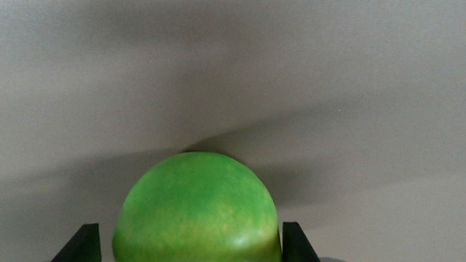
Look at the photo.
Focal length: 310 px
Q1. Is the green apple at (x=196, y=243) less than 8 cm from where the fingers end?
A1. yes

